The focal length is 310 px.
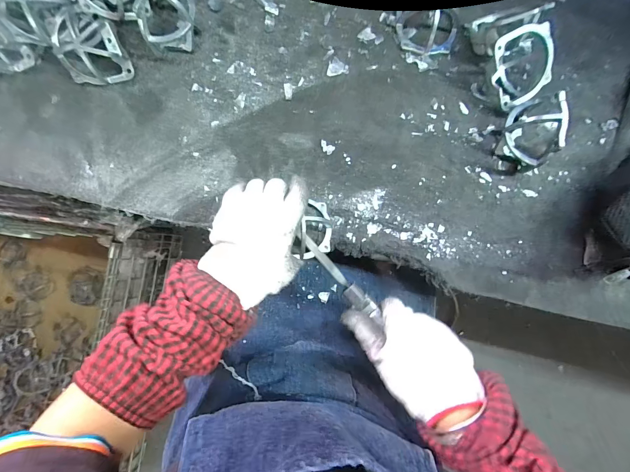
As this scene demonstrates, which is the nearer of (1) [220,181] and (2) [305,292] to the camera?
(1) [220,181]

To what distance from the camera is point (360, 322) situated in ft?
1.149

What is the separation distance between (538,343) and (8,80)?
165.7 centimetres

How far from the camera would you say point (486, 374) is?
307mm

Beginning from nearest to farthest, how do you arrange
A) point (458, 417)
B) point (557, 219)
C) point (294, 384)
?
point (458, 417), point (294, 384), point (557, 219)

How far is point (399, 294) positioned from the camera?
18.61 inches

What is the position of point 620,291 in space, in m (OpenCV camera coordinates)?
(0.396, 0.072, 0.400)

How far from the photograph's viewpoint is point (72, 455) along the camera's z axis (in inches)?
9.12

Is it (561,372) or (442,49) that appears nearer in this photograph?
(442,49)

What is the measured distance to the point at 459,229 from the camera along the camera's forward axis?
0.406 m

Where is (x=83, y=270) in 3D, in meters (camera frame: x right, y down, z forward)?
(-0.690, 0.104, 0.924)

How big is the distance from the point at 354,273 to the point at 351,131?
210 millimetres

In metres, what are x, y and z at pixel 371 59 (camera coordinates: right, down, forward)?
(0.076, -0.239, 0.418)

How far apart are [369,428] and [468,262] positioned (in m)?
0.242

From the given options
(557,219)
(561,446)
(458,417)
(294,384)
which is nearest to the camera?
(458,417)

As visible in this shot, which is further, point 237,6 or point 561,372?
point 561,372

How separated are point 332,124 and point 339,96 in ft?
0.123

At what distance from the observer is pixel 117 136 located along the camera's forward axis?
410 mm

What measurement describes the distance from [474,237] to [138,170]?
454mm

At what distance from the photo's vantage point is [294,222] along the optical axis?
33.8 centimetres

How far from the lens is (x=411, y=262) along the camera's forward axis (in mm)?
396

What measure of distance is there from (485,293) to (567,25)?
1.281 feet

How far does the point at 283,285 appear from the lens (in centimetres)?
34.4
